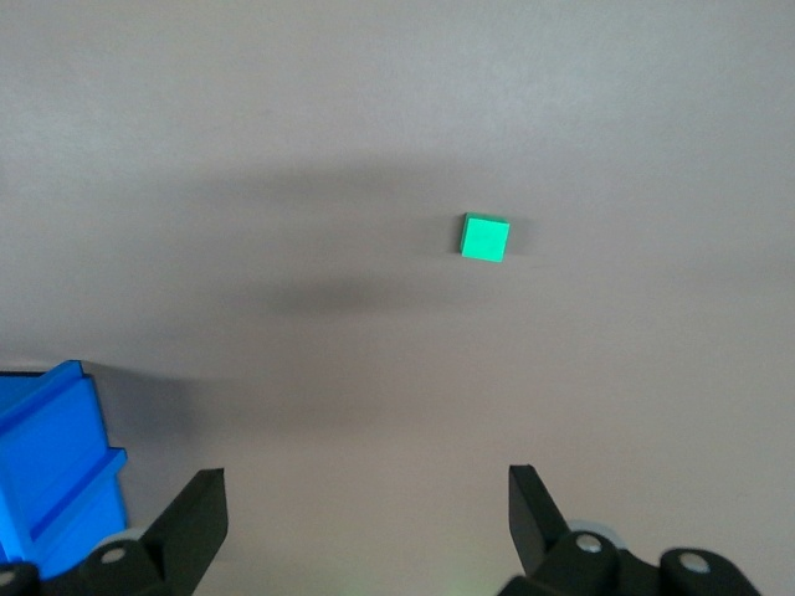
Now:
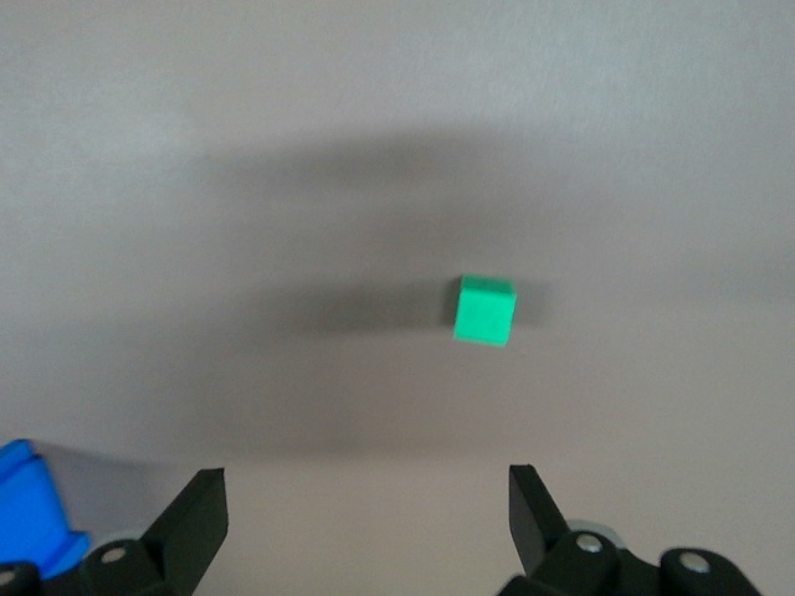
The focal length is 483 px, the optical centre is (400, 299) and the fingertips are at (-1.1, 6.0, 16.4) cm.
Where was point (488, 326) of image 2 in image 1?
[487, 247]
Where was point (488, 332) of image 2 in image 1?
[487, 252]
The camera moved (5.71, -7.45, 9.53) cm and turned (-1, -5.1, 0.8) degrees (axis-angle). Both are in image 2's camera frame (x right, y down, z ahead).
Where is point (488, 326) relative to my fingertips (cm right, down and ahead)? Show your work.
Same point in image 1: (487, 247)
Lens distortion: small
Corrected for the turn = (487, 247) rotated by (1, 5.1, -0.8) degrees = (532, 236)
Parallax in y = 236 - 326 = -90 px
Pixels from centre = 236 - 299 = -63 px
Depth = (focal length * move down - pixels from centre * move ahead) / parallax = (483 * (-7.45) - (-63) * 9.53) / (-90) = (-3598.35 - (-600.39)) / (-90) = -2997.96 / (-90) = 33.3 cm
Right of the camera = (x - centre x) * depth / focal length = (488 - 400) * 33.3 / 483 = 6.1 cm
Down from the camera = (y - centre y) * depth / focal length = (326 - 299) * 33.3 / 483 = 1.9 cm
Offset = (right, down, depth) - fingertips = (6.1, 1.9, 33.3) - (-1.1, 6.0, 16.4) = (7.2, -4.1, 16.9) cm
Would the fingertips close on that exact spot? no
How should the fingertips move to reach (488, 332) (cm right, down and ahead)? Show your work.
Same point in image 1: (487, 252)
Lens distortion: small
Corrected for the turn = (487, 252) rotated by (1, 5.1, -0.8) degrees = (532, 241)
Parallax in y = 241 - 332 = -91 px
Pixels from centre = 241 - 299 = -58 px
Depth = (focal length * move down - pixels from centre * move ahead) / parallax = (483 * (-7.45) - (-58) * 9.53) / (-91) = (-3598.35 - (-552.74)) / (-91) = -3045.61 / (-91) = 33.5 cm
Right of the camera = (x - centre x) * depth / focal length = (488 - 400) * 33.5 / 483 = 6.1 cm
Down from the camera = (y - centre y) * depth / focal length = (332 - 299) * 33.5 / 483 = 2.3 cm
Offset = (right, down, depth) - fingertips = (6.1, 2.3, 33.5) - (-1.1, 6.0, 16.4) = (7.2, -3.7, 17.1) cm
Would the fingertips close on that exact spot? no
